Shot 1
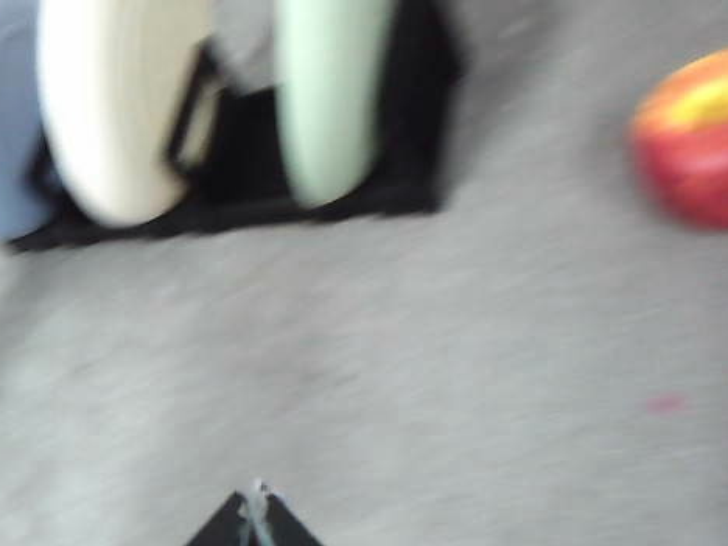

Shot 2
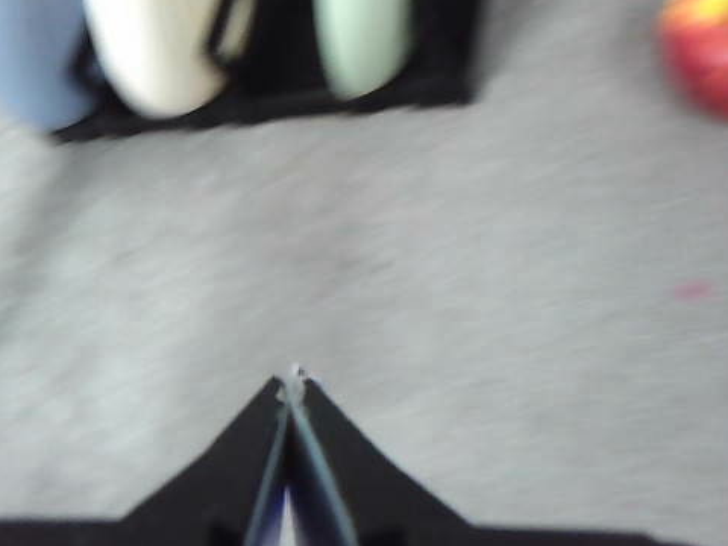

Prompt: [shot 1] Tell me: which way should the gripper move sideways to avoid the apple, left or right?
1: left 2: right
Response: 1

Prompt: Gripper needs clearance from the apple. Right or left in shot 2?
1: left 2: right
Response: 1

